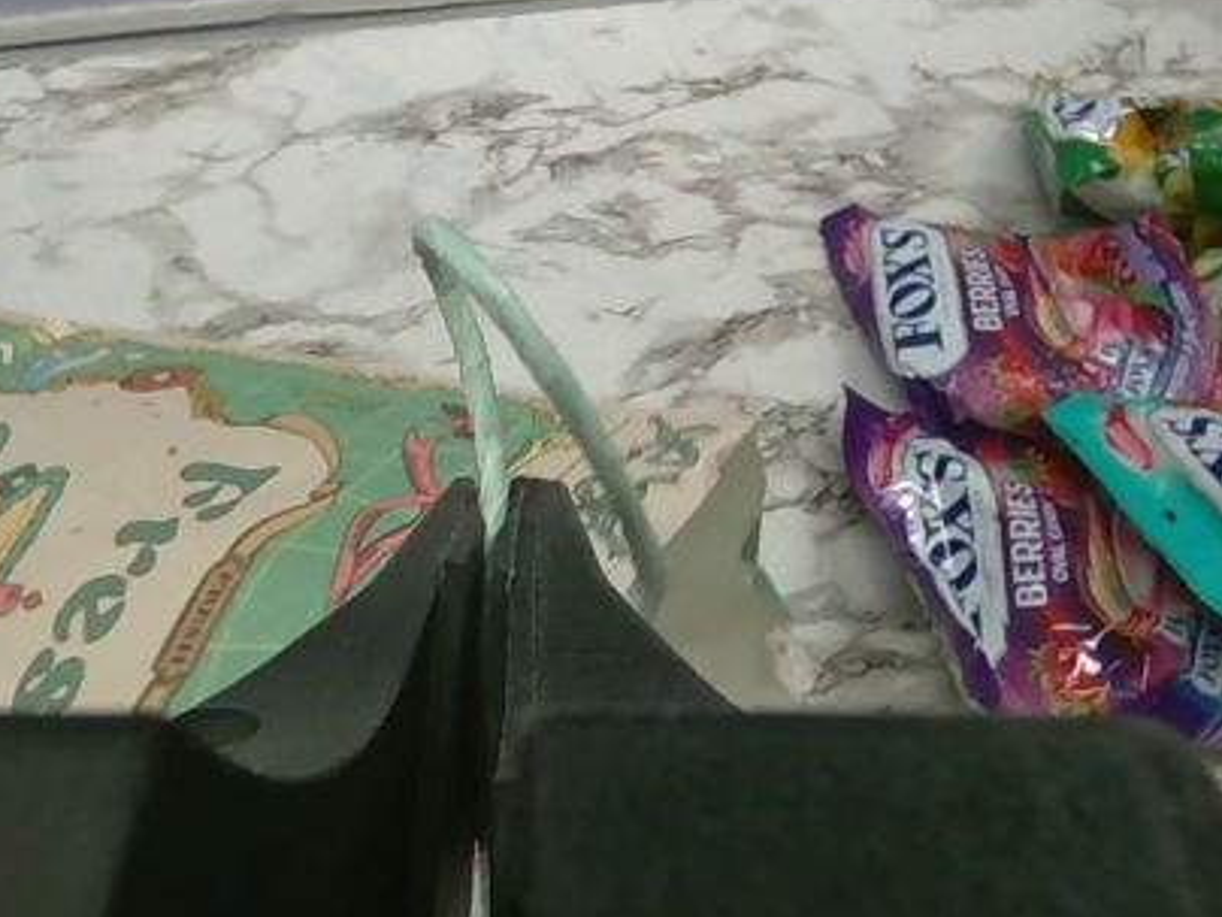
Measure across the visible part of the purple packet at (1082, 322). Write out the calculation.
Physical size ≈ 14.4 cm
Endpoints: (854, 316), (1217, 327)
Apparent size = √((1217 - 854)² + (327 - 316)²) = 363 px
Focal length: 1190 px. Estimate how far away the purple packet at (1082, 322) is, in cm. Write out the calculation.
Depth = focal length · physical size / apparent size = 1190 · 14.4 / 363 = 47.2 cm
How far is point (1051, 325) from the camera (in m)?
0.473
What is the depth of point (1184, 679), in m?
0.394
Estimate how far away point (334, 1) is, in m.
0.649
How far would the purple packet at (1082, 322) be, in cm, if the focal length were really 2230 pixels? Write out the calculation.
Depth = focal length · physical size / apparent size = 2230 · 14.4 / 363 = 88.5 cm
